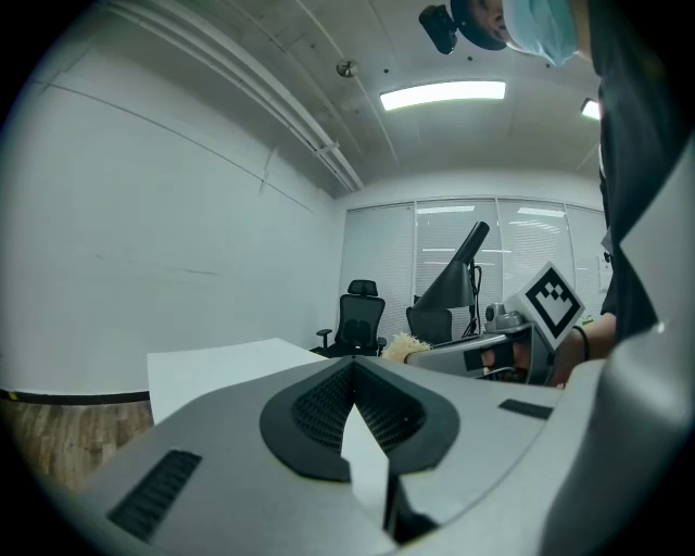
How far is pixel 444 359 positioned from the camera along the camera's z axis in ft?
0.452

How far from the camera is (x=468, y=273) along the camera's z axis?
35.7 centimetres

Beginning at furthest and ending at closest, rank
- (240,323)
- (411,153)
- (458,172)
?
(411,153)
(458,172)
(240,323)

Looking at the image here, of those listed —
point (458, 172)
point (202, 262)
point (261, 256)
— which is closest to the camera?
point (202, 262)

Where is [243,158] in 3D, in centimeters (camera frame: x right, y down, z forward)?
(-108.4, -122.8, 129.9)

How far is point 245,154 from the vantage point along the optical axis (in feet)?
4.321

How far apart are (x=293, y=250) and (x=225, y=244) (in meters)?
0.866

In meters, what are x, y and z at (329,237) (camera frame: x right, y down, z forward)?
(-0.327, -0.668, 2.701)

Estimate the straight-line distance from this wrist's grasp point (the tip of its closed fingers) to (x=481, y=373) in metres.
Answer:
0.121

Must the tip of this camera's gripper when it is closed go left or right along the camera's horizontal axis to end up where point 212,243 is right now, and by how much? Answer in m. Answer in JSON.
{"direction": "left", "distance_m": 1.200}

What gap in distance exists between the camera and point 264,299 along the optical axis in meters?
1.695

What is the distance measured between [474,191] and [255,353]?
2.813 meters

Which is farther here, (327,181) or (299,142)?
(327,181)

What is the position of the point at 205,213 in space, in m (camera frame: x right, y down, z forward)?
(-1.225, -0.545, 1.088)

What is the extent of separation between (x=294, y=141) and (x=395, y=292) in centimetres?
255.3

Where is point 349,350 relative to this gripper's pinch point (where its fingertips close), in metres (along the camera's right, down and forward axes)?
(-0.007, 0.727, 1.545)

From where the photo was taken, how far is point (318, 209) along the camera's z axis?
8.015ft

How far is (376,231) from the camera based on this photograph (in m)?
2.372

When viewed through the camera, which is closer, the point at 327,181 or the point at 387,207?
the point at 387,207

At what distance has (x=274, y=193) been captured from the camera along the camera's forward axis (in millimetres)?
1711

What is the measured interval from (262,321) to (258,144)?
2.019 m

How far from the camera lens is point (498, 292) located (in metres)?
1.540

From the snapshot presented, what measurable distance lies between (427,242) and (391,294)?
849mm

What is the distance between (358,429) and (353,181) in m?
2.878

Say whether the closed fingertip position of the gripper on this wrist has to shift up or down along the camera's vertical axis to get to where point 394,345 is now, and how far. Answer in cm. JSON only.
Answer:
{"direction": "down", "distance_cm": 2.5}

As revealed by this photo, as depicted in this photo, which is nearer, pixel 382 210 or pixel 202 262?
pixel 202 262

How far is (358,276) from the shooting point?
2.429 meters
